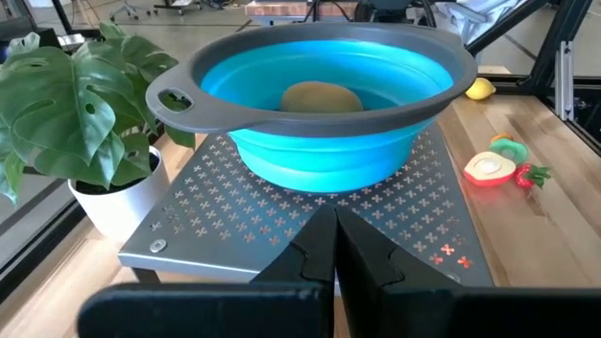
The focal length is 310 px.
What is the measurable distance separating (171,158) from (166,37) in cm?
375.7

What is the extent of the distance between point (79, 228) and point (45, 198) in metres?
1.711

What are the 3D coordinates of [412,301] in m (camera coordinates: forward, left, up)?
(0.046, -0.017, -0.020)

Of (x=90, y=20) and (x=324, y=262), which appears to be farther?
(x=90, y=20)

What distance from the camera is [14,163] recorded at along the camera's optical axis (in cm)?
22.9

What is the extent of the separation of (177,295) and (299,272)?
0.103ft

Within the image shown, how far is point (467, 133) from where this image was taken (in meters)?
0.540

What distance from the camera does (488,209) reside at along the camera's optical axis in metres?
0.391

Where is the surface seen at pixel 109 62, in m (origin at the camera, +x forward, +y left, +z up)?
(0.231, 0.142, 0.079)

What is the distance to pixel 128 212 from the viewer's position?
321 mm

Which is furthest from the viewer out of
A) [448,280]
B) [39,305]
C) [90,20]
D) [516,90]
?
[90,20]

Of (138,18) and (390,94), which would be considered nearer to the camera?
(390,94)

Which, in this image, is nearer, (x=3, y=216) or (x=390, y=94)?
(x=390, y=94)

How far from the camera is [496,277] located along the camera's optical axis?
12.37 inches

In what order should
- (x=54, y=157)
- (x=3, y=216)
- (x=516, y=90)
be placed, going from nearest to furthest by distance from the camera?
(x=54, y=157)
(x=516, y=90)
(x=3, y=216)

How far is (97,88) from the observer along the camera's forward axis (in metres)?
0.228

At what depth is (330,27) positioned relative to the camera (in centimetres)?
26.9

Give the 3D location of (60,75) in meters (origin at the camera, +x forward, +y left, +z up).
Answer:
(0.227, 0.175, 0.068)

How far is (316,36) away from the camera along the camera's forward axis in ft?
0.903

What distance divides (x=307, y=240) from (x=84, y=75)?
237 millimetres

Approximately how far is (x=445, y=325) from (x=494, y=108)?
70.0 cm

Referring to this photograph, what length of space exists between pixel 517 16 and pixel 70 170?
730 millimetres

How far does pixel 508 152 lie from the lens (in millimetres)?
448
